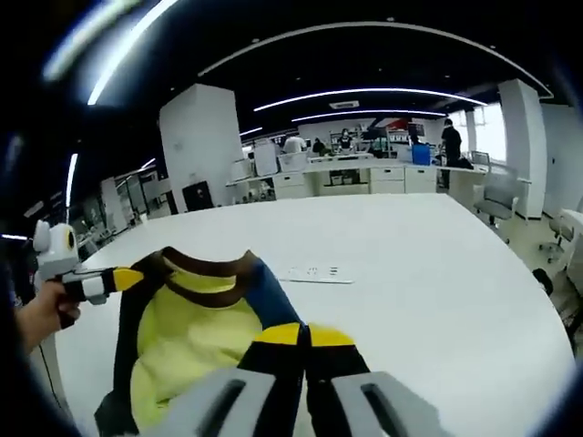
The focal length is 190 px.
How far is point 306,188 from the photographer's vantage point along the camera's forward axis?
225.6 centimetres

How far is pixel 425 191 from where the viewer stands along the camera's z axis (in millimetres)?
1828

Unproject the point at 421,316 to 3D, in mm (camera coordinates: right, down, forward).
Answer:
(179, 121, 224)

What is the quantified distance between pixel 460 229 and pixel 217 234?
2.647ft

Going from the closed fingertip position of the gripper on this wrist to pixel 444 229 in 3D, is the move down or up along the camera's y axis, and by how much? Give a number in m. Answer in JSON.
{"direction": "up", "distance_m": 0.068}

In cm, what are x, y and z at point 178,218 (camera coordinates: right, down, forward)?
(-80.8, -10.7, 108.6)

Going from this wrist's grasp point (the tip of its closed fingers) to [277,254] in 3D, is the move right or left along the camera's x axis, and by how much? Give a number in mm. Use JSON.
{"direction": "left", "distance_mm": 67}

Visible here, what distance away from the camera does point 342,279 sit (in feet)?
1.119

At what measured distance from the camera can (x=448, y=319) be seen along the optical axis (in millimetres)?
200

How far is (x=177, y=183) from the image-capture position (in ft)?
8.188

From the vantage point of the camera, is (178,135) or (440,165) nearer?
(440,165)

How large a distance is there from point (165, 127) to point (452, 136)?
5146mm

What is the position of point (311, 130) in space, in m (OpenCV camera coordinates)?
(0.369, -3.504, 5.816)

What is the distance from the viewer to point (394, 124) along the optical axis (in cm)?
504.6

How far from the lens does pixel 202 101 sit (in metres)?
2.045

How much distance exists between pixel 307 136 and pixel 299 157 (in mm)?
4469

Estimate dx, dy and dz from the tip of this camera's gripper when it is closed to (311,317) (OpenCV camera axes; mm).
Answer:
(7, 71, 146)

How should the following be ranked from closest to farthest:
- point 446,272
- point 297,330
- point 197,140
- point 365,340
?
1. point 297,330
2. point 365,340
3. point 446,272
4. point 197,140

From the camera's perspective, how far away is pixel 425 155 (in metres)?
1.792

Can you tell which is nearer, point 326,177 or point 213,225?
point 213,225

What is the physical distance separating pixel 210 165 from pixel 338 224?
253.2cm

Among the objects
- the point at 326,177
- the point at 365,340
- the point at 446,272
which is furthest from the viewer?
the point at 326,177

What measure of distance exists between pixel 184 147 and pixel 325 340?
3.052 meters

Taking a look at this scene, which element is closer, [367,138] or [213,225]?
[213,225]

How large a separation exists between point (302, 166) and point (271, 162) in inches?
15.59

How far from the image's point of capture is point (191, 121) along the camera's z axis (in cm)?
206.3

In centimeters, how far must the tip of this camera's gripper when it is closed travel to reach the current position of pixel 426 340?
18.8
